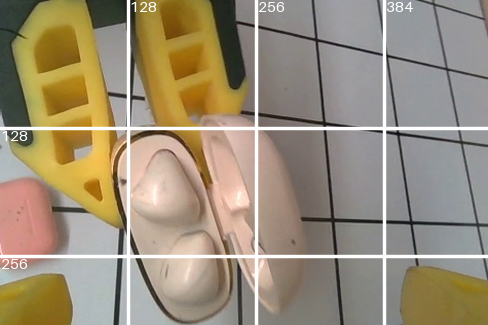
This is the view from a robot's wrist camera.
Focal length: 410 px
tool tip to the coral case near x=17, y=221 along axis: 15.5 cm
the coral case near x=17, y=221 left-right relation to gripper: left
